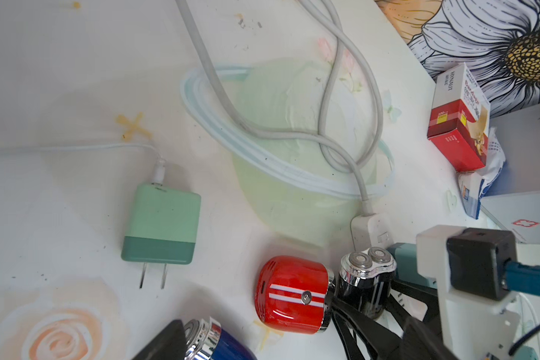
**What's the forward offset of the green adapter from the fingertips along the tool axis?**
~2.9 inches

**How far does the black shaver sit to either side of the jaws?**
right: 2.5 inches

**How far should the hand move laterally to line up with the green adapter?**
left: 3.4 inches

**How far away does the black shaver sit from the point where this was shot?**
~8.8 inches

